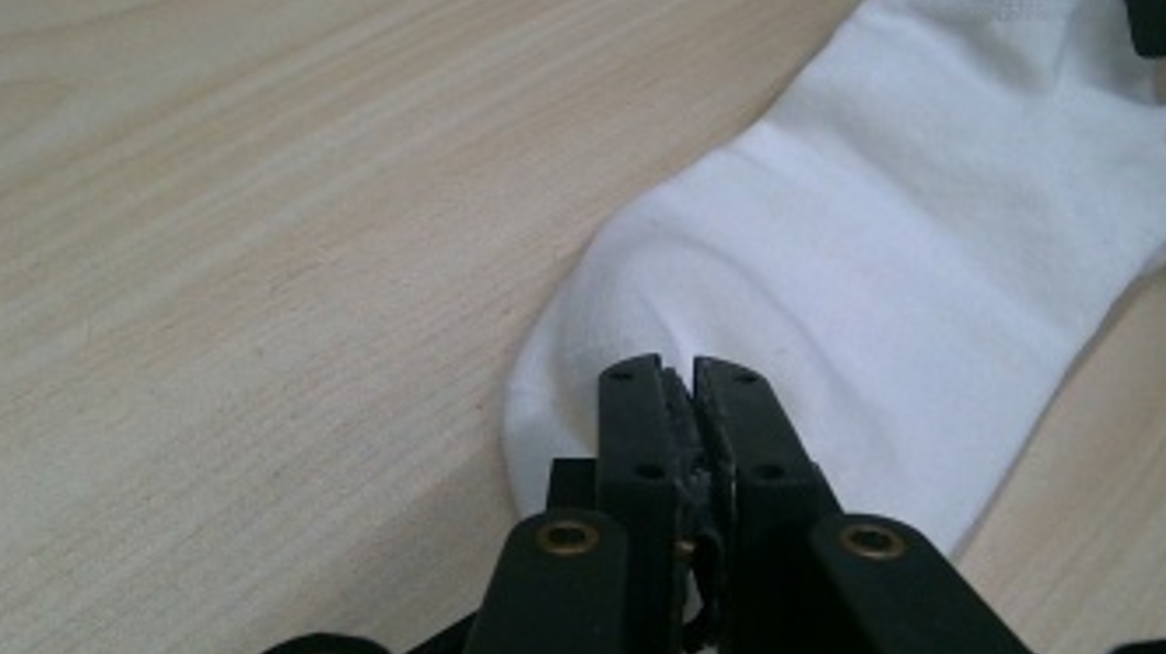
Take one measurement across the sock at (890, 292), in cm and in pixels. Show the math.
True size ≈ 8.1 cm
Edges: (711, 155), (1042, 409)
Apparent size = √((1042 − 711)² + (409 − 155)²) = 417 px
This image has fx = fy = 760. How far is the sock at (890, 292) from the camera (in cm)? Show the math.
Depth = focal length × true size ÷ apparent size = 760 × 8.1 ÷ 417 = 14.8 cm
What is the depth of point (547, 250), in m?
0.14
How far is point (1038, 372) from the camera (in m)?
0.15
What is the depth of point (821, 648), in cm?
6.8
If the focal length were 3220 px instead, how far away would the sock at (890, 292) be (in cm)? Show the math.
Depth = focal length × true size ÷ apparent size = 3220 × 8.1 ÷ 417 = 62.5 cm
